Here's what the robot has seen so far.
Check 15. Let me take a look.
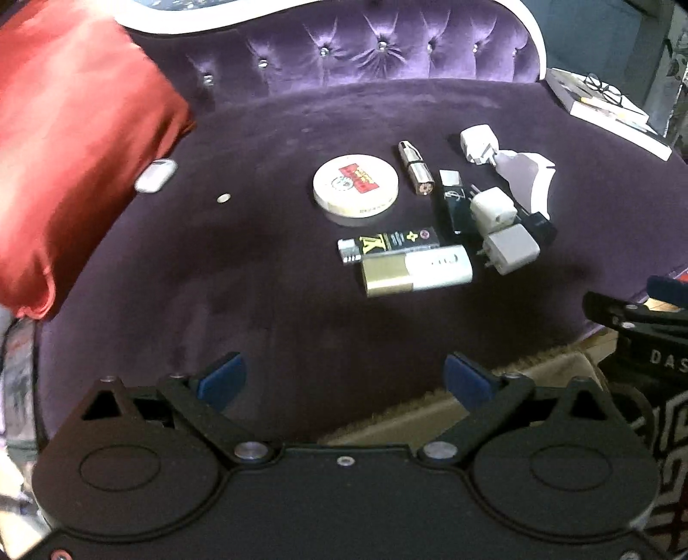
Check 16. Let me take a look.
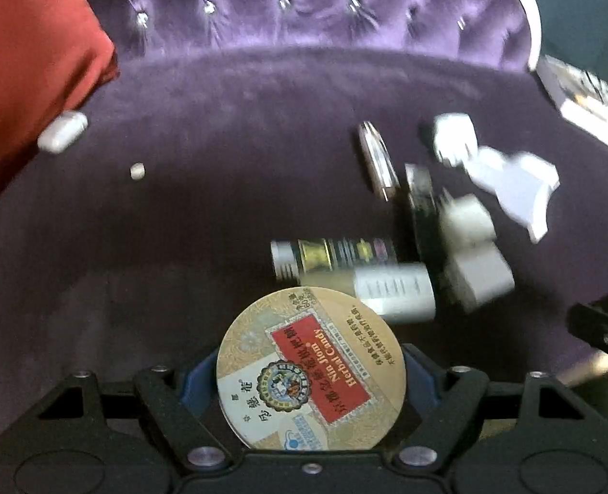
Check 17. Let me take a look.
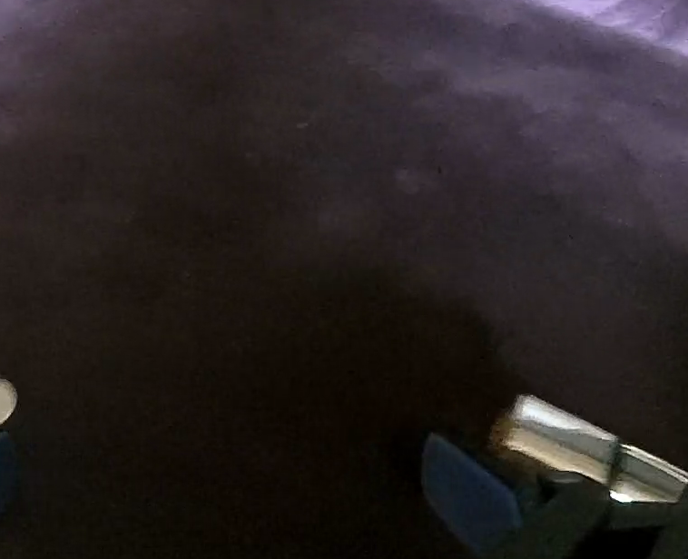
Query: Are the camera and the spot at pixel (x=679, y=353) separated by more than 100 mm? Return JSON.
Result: {"value": true}
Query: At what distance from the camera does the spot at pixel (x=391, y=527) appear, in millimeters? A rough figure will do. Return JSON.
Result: {"value_mm": 155}
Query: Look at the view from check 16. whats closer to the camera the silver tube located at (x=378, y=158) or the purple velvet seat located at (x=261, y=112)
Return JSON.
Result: {"value": "silver tube"}
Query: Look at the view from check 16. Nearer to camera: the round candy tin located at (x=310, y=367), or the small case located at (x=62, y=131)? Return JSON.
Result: {"value": "round candy tin"}
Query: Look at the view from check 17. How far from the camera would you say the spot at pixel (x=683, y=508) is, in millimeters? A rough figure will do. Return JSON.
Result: {"value_mm": 84}
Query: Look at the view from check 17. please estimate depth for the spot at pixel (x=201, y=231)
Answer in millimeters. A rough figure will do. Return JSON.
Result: {"value_mm": 188}
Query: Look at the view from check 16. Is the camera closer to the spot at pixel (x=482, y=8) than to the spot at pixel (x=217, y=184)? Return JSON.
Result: {"value": false}
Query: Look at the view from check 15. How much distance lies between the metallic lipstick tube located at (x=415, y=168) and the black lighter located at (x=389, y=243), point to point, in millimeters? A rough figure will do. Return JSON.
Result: {"value_mm": 94}
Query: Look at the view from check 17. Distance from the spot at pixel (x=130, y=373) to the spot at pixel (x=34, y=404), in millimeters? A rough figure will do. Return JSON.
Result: {"value_mm": 25}
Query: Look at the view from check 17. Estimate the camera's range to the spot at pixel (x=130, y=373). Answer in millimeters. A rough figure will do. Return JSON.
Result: {"value_mm": 161}
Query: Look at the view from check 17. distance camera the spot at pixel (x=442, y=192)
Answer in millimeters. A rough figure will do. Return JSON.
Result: {"value_mm": 217}
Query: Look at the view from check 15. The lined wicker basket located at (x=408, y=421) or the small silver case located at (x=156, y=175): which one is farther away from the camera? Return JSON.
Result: {"value": "small silver case"}
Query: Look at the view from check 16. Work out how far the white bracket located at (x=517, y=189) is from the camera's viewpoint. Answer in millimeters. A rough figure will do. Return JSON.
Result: {"value_mm": 262}
